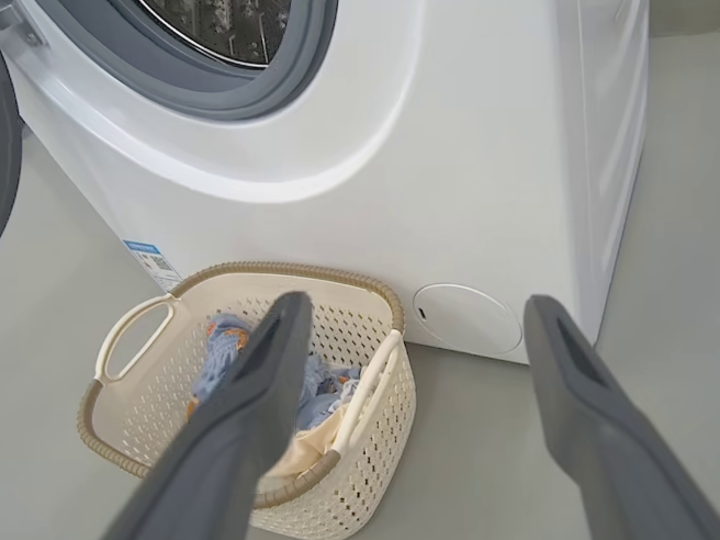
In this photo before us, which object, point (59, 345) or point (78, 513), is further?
point (59, 345)

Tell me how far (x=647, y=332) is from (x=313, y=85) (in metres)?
0.380

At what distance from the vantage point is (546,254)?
0.380 metres

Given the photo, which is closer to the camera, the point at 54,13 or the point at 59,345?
the point at 54,13

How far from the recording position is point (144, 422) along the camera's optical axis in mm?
547

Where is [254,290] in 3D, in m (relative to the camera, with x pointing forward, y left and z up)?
(0.587, 0.111, -0.020)

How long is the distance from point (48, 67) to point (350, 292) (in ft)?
1.191

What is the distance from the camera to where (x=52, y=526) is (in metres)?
0.583

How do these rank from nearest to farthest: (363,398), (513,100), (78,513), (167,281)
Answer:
1. (513,100)
2. (363,398)
3. (78,513)
4. (167,281)

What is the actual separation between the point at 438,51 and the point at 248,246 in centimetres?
32.5

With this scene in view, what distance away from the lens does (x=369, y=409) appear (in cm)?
39.4

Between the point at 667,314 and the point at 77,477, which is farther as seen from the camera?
the point at 77,477

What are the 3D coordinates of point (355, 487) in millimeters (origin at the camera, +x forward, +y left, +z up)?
(416, 2, -160)

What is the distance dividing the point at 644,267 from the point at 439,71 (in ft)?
1.207

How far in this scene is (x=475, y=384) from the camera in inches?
20.81

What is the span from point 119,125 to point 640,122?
22.88 inches

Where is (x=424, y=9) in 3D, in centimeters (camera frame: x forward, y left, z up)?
(29.3, -3.7, 14.8)

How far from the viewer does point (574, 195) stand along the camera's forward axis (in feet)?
1.118

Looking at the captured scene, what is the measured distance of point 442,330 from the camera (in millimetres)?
521

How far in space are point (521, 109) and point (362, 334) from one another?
29.6 centimetres

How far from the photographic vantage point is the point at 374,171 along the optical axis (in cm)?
40.5

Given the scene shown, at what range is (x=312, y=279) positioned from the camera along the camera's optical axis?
0.537 metres

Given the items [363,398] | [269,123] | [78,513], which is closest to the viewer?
[363,398]
